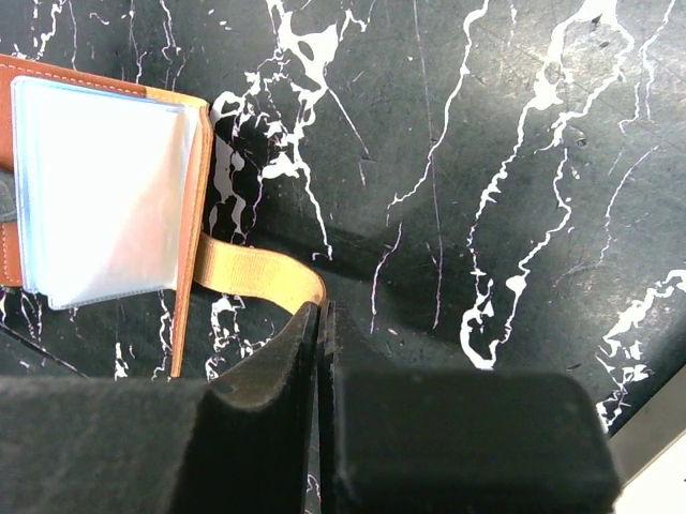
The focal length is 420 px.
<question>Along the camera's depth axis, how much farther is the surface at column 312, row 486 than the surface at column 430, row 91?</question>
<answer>It's 81 millimetres deeper.</answer>
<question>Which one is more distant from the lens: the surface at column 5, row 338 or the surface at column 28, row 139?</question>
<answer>That would be the surface at column 5, row 338.</answer>
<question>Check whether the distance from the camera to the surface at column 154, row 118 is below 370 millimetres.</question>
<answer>yes</answer>
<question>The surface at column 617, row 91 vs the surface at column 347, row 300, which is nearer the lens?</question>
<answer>The surface at column 617, row 91 is the nearer one.</answer>
